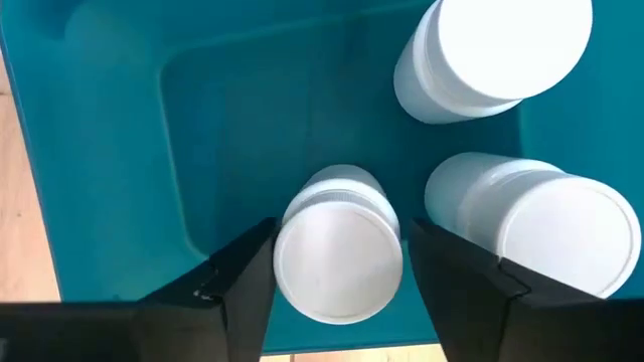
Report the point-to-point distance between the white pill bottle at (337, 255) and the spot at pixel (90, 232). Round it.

9 centimeters

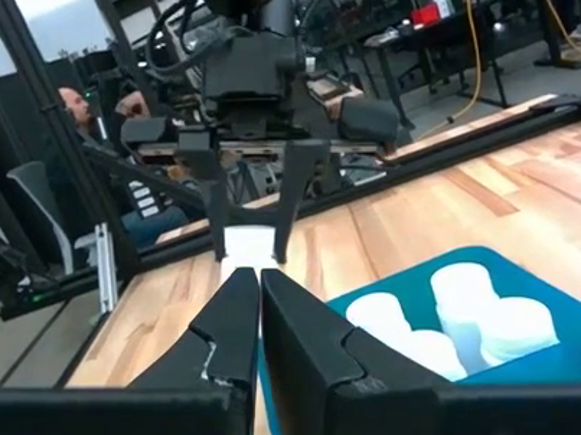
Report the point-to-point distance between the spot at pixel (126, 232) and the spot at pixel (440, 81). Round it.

376 centimeters

